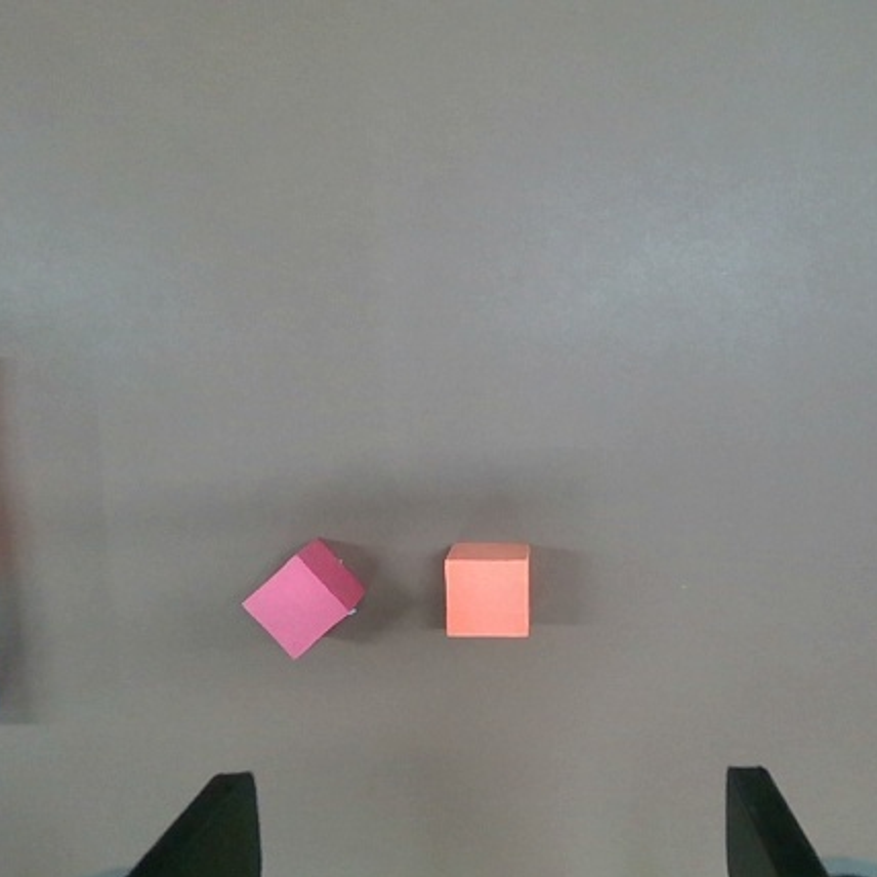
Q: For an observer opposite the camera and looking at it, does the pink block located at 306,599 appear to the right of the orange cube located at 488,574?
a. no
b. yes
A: b
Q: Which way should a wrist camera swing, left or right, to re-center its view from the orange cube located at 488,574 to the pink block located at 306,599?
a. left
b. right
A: a
